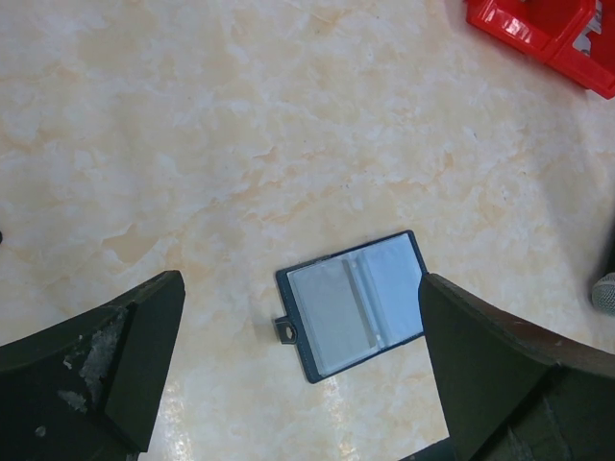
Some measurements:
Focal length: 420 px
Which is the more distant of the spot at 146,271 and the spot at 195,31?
the spot at 195,31
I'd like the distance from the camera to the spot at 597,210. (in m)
about 0.557 metres
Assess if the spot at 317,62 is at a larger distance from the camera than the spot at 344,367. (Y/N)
Y
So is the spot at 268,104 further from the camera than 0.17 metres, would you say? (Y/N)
Y
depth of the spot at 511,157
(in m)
about 0.517 metres
